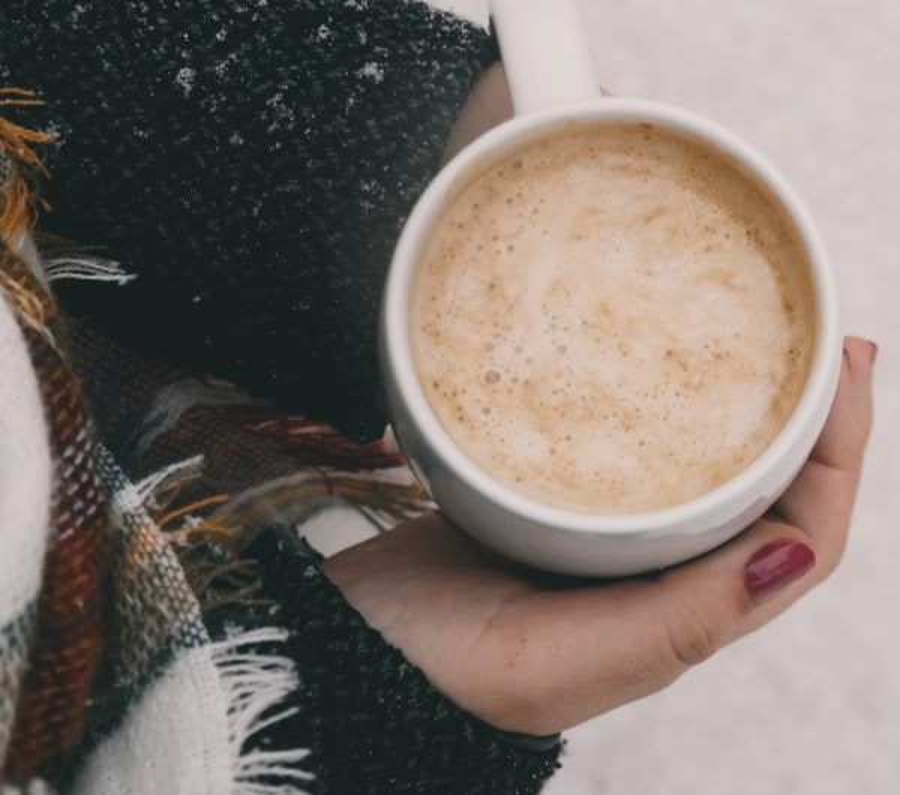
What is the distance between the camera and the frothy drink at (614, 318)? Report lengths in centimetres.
36.2 centimetres
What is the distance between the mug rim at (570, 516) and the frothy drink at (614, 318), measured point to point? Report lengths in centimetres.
4.9 centimetres
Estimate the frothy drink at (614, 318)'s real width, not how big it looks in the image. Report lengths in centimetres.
8.4 centimetres
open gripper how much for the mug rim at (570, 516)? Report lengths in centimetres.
9.2 centimetres
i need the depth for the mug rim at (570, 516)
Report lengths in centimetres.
33.5 centimetres
